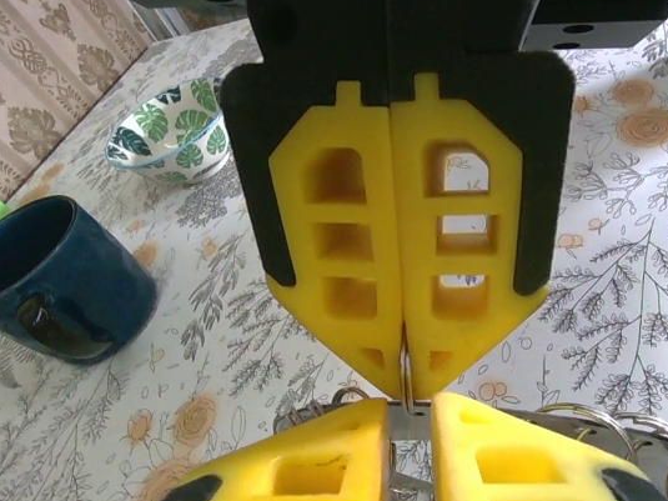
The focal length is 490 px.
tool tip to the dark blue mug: 0.282 m
